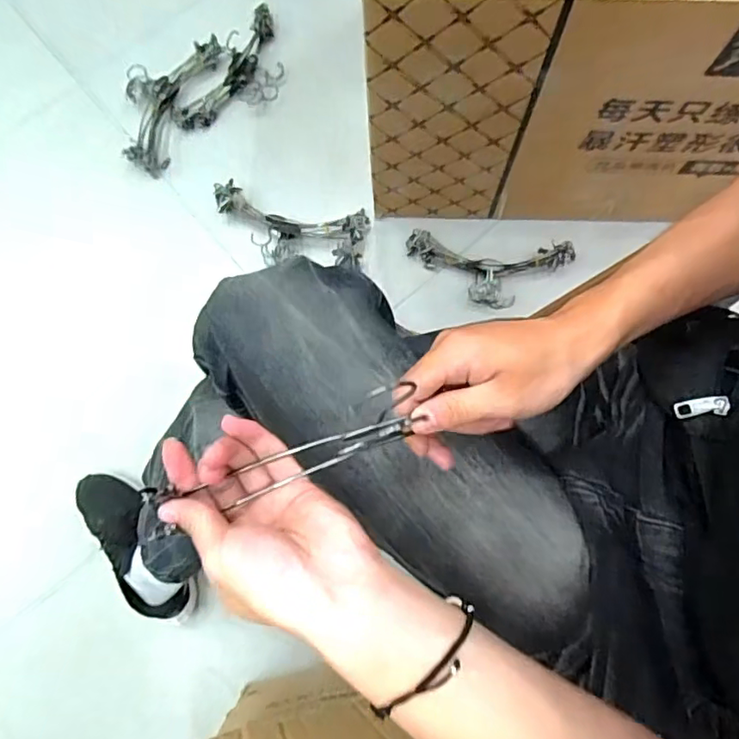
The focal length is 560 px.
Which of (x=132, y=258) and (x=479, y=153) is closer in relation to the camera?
(x=479, y=153)

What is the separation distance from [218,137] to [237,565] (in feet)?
3.264

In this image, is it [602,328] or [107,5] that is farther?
[107,5]

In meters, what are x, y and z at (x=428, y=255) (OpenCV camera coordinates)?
(0.110, -0.211, 1.032)

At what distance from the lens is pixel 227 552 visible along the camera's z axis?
29.4 cm

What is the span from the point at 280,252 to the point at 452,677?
2.824 ft

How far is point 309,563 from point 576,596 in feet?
0.735

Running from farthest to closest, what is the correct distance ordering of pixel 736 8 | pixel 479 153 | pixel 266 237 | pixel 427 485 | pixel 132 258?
1. pixel 132 258
2. pixel 266 237
3. pixel 479 153
4. pixel 736 8
5. pixel 427 485

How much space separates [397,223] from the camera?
1.072m

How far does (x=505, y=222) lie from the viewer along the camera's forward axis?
1060 millimetres

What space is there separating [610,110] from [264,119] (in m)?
0.652

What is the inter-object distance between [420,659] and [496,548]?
0.147 m

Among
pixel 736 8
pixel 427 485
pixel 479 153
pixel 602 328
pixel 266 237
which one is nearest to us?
pixel 602 328

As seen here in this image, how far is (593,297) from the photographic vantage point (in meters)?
0.374

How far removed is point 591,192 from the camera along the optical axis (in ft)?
3.107

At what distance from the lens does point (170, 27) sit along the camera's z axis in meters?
1.230

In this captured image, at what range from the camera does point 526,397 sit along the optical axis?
0.344m

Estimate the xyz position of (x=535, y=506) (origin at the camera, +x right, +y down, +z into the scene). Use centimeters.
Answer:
(12.5, 10.3, 41.8)

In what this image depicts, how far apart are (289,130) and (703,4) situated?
0.741 metres

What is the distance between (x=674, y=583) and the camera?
0.387 metres

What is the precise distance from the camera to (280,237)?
40.29 inches

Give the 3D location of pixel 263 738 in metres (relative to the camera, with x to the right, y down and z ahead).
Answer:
(-0.112, 0.393, 0.605)
